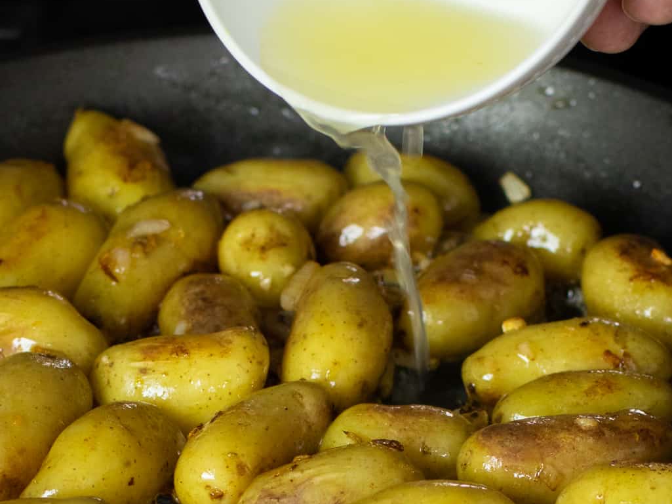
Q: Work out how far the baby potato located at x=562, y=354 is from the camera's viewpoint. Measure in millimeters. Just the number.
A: 503
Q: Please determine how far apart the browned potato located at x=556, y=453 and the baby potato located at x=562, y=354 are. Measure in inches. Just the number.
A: 2.0
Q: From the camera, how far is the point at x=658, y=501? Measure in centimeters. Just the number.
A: 43.7
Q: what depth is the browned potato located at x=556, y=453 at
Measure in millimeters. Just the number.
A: 458
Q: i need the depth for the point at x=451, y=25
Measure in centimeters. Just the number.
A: 46.4
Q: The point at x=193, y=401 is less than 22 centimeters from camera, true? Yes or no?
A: No
